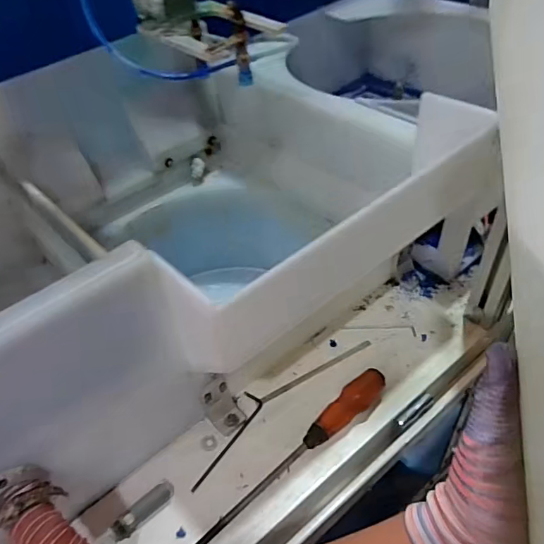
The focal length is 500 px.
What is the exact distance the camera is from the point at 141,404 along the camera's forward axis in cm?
53.1

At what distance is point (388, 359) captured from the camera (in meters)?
0.64

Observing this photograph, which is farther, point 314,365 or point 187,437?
point 314,365

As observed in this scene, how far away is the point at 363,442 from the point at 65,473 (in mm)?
329

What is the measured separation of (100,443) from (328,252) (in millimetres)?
322

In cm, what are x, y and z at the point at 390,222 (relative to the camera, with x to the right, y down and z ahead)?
(12.3, -4.9, 54.1)

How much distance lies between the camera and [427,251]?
0.74 meters

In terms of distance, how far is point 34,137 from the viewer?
30.30 inches

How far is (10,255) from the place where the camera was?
81.0 cm

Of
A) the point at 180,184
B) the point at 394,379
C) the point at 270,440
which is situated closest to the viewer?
the point at 270,440

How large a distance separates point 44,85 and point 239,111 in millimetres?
321

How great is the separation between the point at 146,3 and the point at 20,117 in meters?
0.24

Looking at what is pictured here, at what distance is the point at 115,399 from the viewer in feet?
1.66

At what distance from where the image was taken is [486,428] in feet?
0.88

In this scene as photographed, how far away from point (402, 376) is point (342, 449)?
0.13 m

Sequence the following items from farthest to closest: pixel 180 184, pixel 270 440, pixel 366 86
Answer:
1. pixel 366 86
2. pixel 180 184
3. pixel 270 440

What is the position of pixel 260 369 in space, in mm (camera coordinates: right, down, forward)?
(-16, 130, 641)

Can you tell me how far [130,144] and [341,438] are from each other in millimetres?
612

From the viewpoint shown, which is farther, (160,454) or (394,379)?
(394,379)

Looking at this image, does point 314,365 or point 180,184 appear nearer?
point 314,365

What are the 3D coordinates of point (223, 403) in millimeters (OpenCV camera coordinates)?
(-61, 164, 594)

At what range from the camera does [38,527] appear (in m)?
0.40

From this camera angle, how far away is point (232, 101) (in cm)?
92.0
